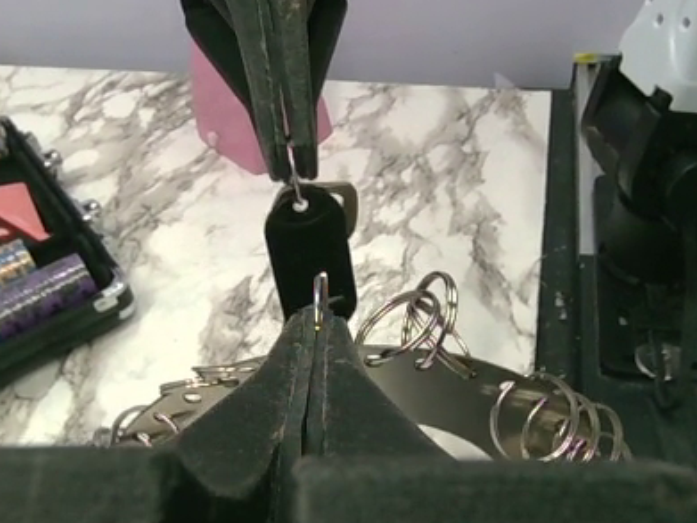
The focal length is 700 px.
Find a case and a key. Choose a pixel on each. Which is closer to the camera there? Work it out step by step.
Case: pixel (68, 220), depth ≈ 51.7 cm
Key: pixel (305, 238), depth ≈ 18.2 cm
Depths: 18.2 < 51.7
Closer: key
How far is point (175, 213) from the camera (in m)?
0.579
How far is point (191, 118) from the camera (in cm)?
69.4
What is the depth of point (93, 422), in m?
0.428
